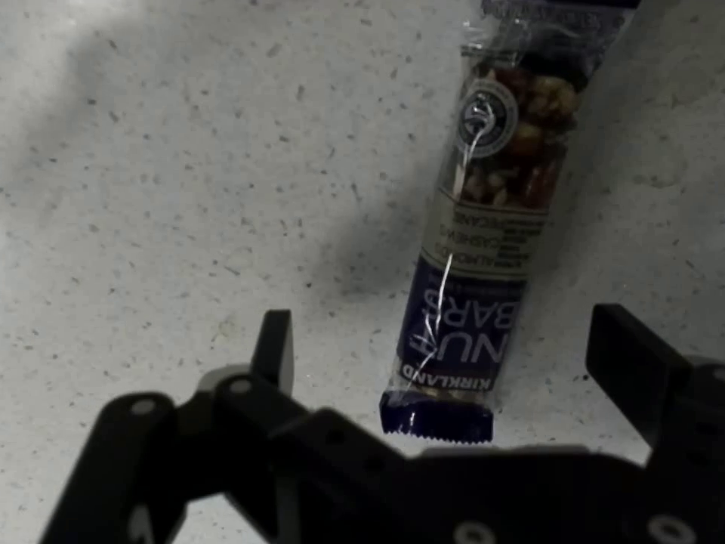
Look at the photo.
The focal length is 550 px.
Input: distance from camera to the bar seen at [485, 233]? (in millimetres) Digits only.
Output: 159
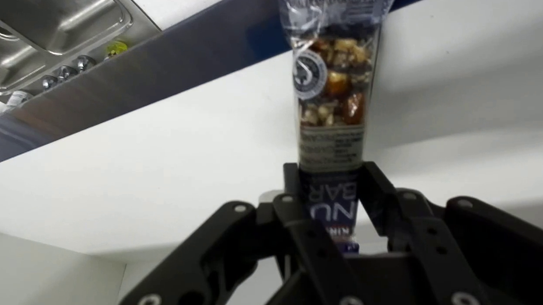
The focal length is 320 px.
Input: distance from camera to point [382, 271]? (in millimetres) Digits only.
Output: 92
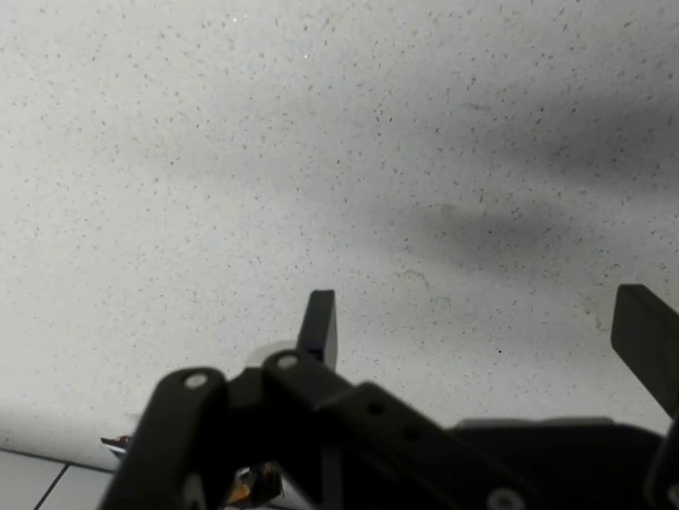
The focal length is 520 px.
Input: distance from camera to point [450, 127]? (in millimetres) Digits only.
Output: 320
